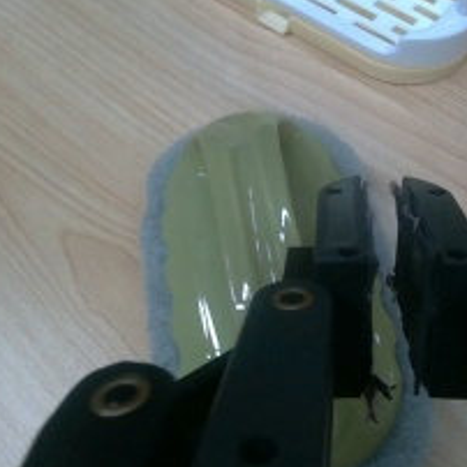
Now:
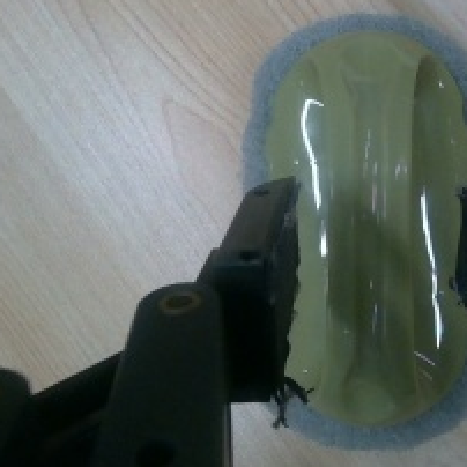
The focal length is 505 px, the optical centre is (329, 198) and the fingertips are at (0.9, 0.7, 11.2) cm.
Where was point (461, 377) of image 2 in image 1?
[402, 408]
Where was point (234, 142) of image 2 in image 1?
[135, 253]
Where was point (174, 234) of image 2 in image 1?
[77, 362]
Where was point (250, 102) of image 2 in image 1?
[145, 201]
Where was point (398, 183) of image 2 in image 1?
[286, 228]
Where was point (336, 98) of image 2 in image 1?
[217, 164]
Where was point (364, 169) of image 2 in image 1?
[252, 225]
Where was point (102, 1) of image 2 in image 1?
[4, 165]
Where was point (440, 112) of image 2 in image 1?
[311, 166]
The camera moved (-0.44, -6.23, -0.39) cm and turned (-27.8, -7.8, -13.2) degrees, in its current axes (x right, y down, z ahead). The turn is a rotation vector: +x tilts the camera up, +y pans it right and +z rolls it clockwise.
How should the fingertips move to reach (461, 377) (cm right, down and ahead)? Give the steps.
In image 1: (402, 408)
Lens distortion: small
With the camera's turn undone = (402, 408) rotated by (27.8, 7.8, 13.2) degrees = (446, 173)
Shift in y = 173 - 377 = -204 px
Pixels from centre = 173 - 198 = -25 px
Depth = (focal length * move down - pixels from centre * move ahead) / shift = (505 * (-6.23) - (-25) * (-0.39)) / (-204) = (-3146.15 - 9.75) / (-204) = -3155.9 / (-204) = 15.5 cm
Right of the camera = (x - centre x) * depth / focal length = (461 - 329) * 15.5 / 505 = 4.1 cm
Down from the camera = (y - centre y) * depth / focal length = (377 - 198) * 15.5 / 505 = 5.5 cm
From the fingertips = (right, down, depth) - fingertips = (4.1, 5.5, 15.5) - (0.9, 0.7, 11.2) = (3.2, 4.8, 4.3) cm
Would closing now pinch that exact spot? no
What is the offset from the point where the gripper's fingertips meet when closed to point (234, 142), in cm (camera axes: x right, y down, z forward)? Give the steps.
In image 1: (135, 253)
Lens distortion: small
With the camera's turn undone = (135, 253) rotated by (27.8, 7.8, 13.2) degrees = (220, -39)
Shift in y = -39 - 142 = -181 px
Pixels from centre = -39 - 198 = -237 px
Depth = (focal length * move down - pixels from centre * move ahead) / shift = (505 * (-6.23) - (-237) * (-0.39)) / (-181) = (-3146.15 - 92.43) / (-181) = -3238.58 / (-181) = 17.9 cm
Right of the camera = (x - centre x) * depth / focal length = (234 - 329) * 17.9 / 505 = -3.4 cm
Down from the camera = (y - centre y) * depth / focal length = (142 - 198) * 17.9 / 505 = -2.0 cm
From the fingertips = (right, down, depth) - fingertips = (-3.4, -2.0, 17.9) - (0.9, 0.7, 11.2) = (-4.3, -2.7, 6.7) cm
Would closing now pinch that exact spot? no
